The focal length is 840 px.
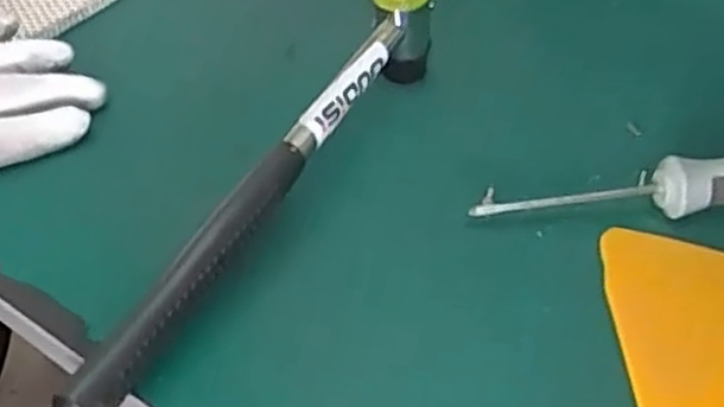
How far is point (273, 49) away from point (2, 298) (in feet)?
0.771

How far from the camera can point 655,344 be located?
29.8 cm

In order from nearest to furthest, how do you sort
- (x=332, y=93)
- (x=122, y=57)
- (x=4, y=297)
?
(x=4, y=297)
(x=332, y=93)
(x=122, y=57)

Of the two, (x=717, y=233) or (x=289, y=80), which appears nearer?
(x=717, y=233)

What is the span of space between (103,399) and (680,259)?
0.213m

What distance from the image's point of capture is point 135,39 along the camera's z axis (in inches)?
18.29

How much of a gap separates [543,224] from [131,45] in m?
0.255

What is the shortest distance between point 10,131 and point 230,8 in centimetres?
17.5

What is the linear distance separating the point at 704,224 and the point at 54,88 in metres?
0.282

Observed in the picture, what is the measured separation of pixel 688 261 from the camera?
321 mm

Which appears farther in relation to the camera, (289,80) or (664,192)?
(289,80)

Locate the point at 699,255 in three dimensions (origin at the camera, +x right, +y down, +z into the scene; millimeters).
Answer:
(124, 19, 323)

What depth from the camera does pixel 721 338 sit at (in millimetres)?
297

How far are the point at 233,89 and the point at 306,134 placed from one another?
0.160 m

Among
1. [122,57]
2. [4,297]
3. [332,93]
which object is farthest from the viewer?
[122,57]

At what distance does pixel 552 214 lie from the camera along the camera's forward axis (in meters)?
0.338

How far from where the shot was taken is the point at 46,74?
378 mm

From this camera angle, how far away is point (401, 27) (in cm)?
38.1

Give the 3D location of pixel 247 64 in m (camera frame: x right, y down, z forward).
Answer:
(-0.066, -0.080, 0.484)

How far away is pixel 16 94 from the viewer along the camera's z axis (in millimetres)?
368

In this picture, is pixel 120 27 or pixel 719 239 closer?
pixel 719 239

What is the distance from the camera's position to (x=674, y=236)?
0.334 m

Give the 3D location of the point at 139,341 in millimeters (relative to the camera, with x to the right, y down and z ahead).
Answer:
(-74, 46, 275)
